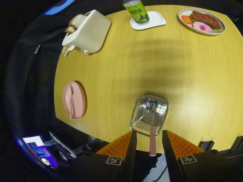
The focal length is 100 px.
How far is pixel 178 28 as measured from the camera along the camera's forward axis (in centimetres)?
25.6

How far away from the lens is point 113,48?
1.308ft

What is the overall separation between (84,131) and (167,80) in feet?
1.699

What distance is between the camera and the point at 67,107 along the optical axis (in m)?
0.551

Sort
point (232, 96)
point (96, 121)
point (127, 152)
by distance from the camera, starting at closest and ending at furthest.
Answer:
point (127, 152)
point (232, 96)
point (96, 121)

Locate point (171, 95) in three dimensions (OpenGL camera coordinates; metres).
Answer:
(0.148, -0.015, -0.270)

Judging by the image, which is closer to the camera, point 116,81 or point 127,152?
point 127,152

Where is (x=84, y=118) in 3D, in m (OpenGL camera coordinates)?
(-0.206, -0.158, -0.487)

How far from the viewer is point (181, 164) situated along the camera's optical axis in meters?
0.046

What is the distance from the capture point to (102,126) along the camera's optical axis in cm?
41.7

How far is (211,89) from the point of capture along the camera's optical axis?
7.87 inches

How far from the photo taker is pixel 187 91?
24.3cm

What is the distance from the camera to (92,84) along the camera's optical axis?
44.6 centimetres

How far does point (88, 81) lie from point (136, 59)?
10.22 inches

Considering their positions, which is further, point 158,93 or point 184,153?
point 158,93

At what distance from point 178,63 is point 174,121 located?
0.213 metres

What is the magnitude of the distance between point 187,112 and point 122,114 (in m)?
0.228
